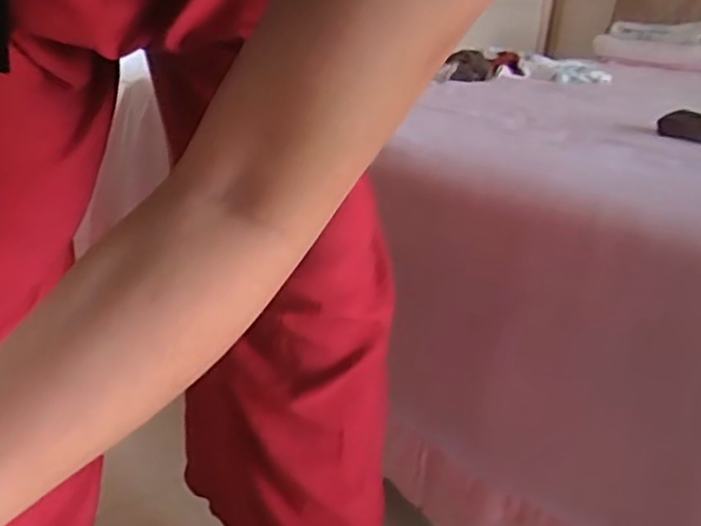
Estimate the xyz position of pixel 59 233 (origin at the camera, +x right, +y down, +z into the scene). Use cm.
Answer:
(-21.0, -2.1, 48.5)

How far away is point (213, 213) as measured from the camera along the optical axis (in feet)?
0.902

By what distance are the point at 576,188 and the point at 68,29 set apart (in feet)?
1.452

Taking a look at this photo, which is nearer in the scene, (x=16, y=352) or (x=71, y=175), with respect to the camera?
(x=16, y=352)

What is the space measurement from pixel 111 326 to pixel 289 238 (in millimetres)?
77

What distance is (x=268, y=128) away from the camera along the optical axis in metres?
0.259

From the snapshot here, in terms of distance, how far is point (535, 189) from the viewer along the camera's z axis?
64.1 cm

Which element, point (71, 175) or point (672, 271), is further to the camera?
point (672, 271)

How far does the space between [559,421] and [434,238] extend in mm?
209

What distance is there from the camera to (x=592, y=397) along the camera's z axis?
587 millimetres

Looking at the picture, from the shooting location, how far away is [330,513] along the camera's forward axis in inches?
20.86

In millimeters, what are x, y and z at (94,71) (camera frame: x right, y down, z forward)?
(-192, -143, 504)

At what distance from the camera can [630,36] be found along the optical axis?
6.717 feet

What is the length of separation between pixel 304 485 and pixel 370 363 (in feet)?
0.382

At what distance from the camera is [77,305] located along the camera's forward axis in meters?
0.266

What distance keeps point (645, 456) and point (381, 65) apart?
460 millimetres

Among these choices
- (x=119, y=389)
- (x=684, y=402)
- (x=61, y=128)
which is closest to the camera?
(x=119, y=389)

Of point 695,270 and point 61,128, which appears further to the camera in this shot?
point 695,270

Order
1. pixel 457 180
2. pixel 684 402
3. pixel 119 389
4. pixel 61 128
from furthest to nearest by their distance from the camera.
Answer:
pixel 457 180 > pixel 684 402 > pixel 61 128 > pixel 119 389

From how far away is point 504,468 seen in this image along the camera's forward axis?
691mm

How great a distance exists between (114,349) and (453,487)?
57.8 centimetres

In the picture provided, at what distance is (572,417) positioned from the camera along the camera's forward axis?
1.997ft

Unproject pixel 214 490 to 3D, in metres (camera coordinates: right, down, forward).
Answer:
(-0.128, 0.215, 0.640)
